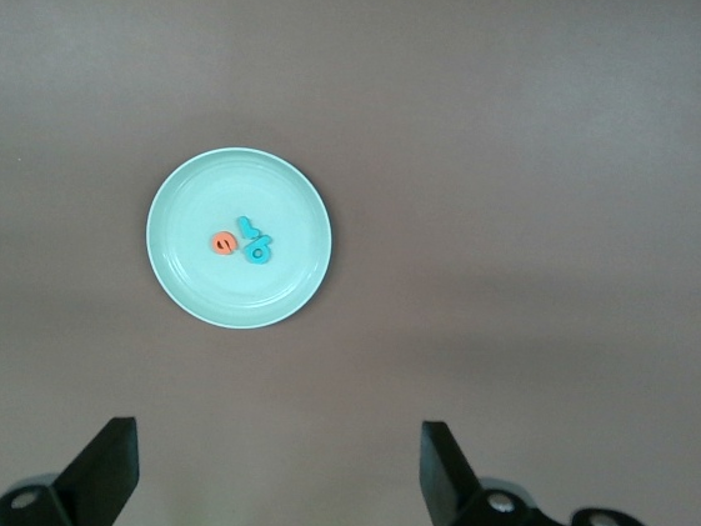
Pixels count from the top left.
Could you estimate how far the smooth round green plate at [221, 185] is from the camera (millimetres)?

523 millimetres.

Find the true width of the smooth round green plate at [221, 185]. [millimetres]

198 millimetres.

